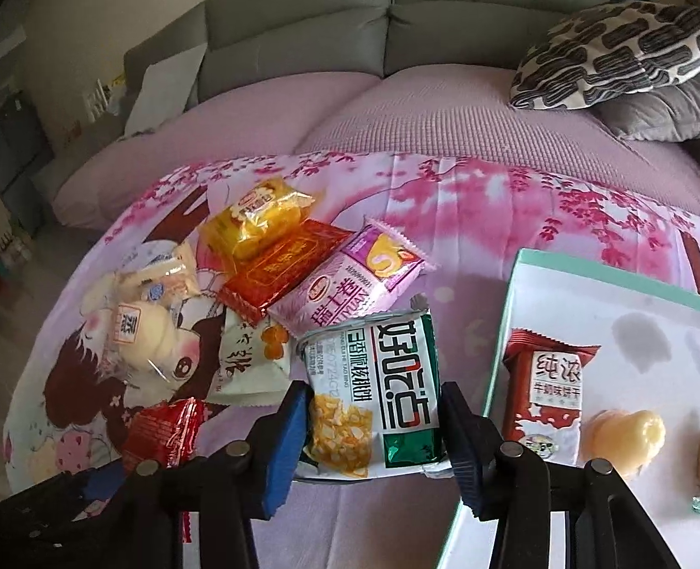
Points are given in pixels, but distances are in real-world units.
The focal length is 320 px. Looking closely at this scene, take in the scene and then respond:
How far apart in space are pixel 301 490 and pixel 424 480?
7.0 centimetres

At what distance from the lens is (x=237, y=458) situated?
71 millimetres

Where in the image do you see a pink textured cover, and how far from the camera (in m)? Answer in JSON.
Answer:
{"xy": [416, 111], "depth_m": 0.434}

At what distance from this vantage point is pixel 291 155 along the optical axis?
16.50 inches

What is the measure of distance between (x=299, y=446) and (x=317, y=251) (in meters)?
0.179

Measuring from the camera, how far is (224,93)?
922mm

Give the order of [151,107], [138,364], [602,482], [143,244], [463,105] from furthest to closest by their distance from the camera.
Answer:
[151,107] > [463,105] > [143,244] > [138,364] > [602,482]

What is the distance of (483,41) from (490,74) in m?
0.218

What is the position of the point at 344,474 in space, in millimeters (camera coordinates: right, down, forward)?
(-3, 68, 100)

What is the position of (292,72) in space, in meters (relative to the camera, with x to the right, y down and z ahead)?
(-0.193, -0.682, 0.843)

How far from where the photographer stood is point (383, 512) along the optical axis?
135mm

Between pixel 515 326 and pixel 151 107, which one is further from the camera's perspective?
pixel 151 107

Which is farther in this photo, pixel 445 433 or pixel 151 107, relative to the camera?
pixel 151 107

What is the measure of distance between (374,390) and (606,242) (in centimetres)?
25.0

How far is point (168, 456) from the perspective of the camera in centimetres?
11.8

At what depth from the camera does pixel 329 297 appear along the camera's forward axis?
194mm

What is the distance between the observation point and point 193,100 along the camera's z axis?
3.377 ft

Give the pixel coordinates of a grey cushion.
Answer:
(690, 111)

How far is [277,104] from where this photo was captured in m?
0.661
